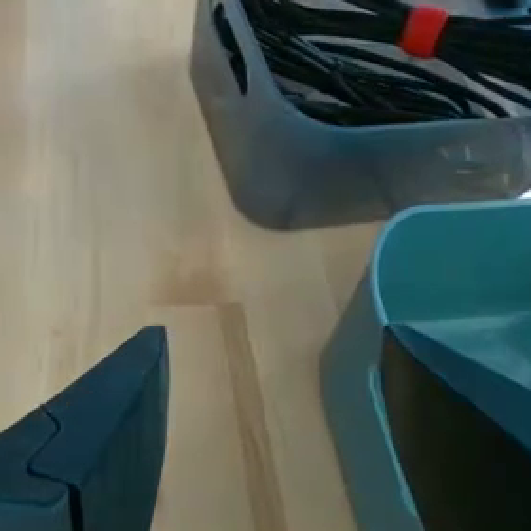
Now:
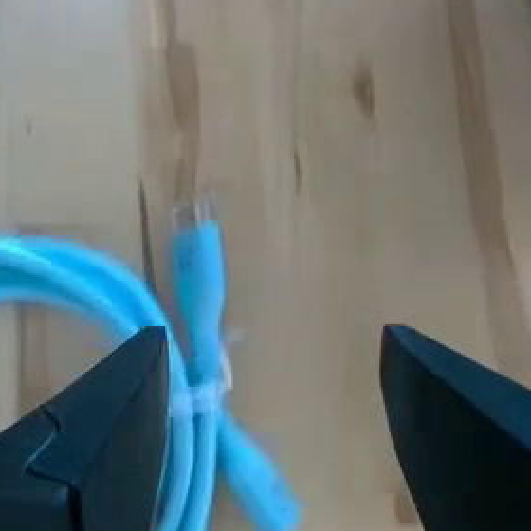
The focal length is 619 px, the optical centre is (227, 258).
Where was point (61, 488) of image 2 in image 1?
on the gripper
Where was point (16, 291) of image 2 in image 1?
out of view
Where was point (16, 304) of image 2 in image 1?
out of view
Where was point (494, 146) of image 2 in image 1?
[284, 524]
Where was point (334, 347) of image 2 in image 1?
out of view
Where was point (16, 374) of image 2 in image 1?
out of view
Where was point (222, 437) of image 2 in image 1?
out of view
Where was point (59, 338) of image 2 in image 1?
out of view
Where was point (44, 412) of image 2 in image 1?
on the gripper
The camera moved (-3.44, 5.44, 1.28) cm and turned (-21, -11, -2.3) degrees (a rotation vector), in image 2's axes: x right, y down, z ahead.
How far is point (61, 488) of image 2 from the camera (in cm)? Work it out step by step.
Match in image 1: it moves with the camera, so can't triangulate
Depth by eye ≈ 5.7 cm
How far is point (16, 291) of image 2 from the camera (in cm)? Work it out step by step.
Match in image 1: out of view, so can't triangulate
Depth by eye ≈ 19.6 cm
